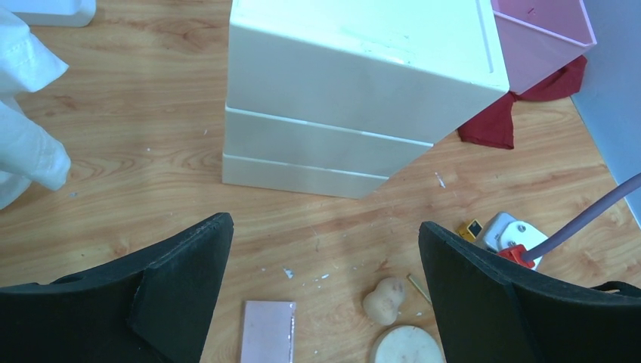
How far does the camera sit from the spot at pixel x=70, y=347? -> 5.8 centimetres.
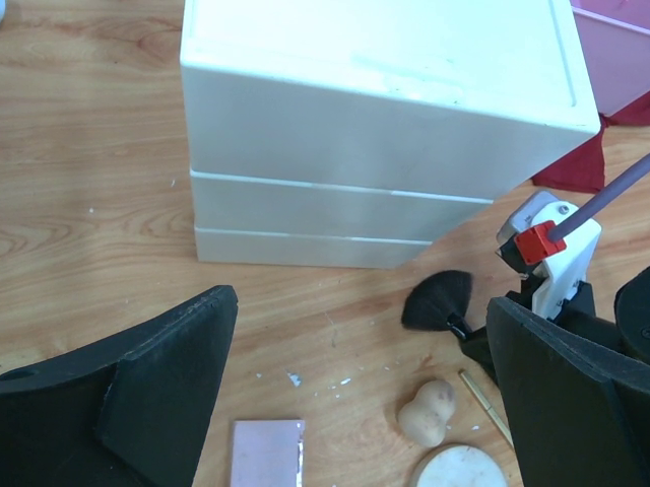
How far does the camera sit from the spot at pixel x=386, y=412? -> 35.9 centimetres.
